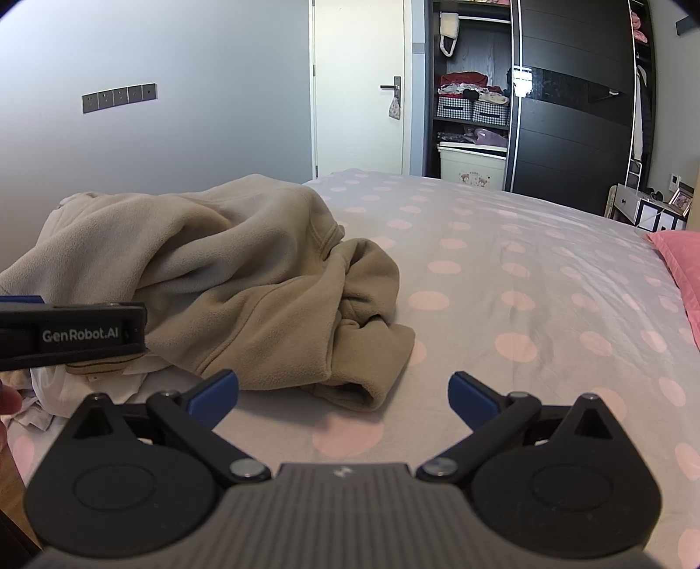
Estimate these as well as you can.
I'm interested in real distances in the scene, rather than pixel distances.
[request] how far between point (x=177, y=199) and point (x=580, y=331)
[reply] 0.708 m
[request] Please compare point (x=90, y=176) and point (x=421, y=40) and say which is nearer to the camera.
[reply] point (x=90, y=176)
[request] At what distance from the camera does point (x=316, y=329) appear?
[reply] 0.346 m
[request] Could you estimate how far point (x=580, y=331) is from the camera?
[reply] 0.488 m
[request] Where along the depth axis is point (x=177, y=199), counting from the camera?
[reply] 0.414 m
[request] Can you tell how much farther the camera is from point (x=266, y=86) than from point (x=428, y=187)?
[reply] 0.577 m
